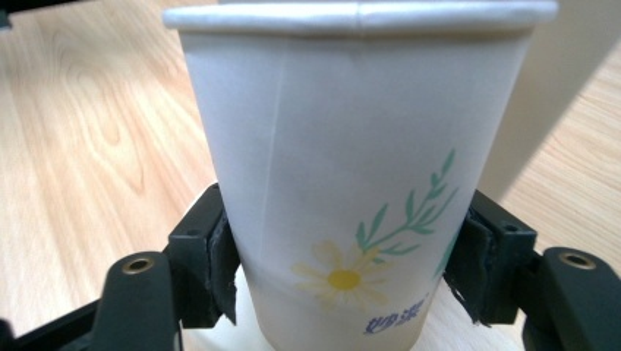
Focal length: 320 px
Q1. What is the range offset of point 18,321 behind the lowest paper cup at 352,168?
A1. Approx. 7.7cm.

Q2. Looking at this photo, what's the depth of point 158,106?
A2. Approx. 22.2cm.

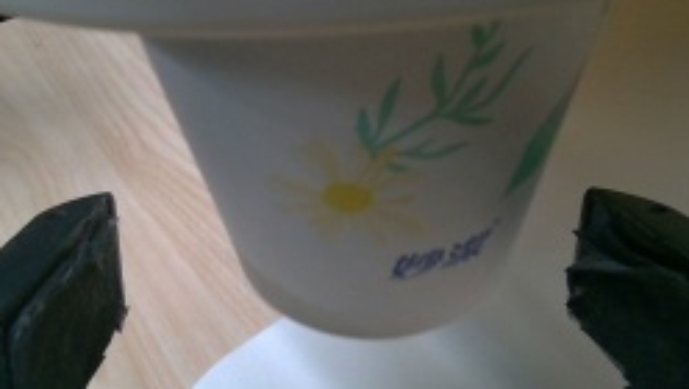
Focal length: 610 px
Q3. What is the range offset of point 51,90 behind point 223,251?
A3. Approx. 9.5cm.

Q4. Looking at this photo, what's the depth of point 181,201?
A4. Approx. 26.8cm.

